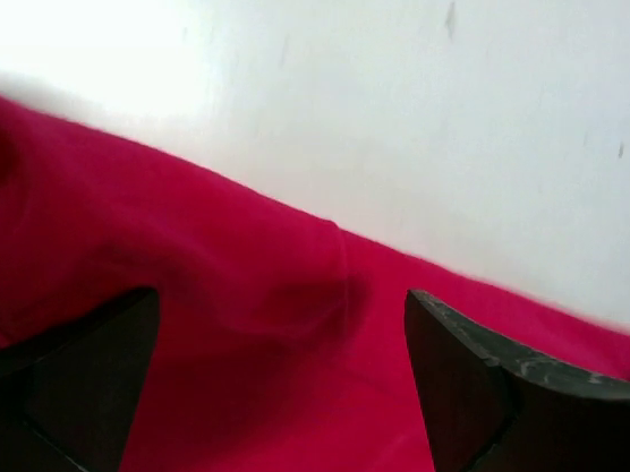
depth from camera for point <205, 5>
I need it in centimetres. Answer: 14.0 centimetres.
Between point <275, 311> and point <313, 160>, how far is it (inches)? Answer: 2.4 inches.
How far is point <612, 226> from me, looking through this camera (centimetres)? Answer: 34.6 centimetres.
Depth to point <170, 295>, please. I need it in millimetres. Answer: 148 millimetres.
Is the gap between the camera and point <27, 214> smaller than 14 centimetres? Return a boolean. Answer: True
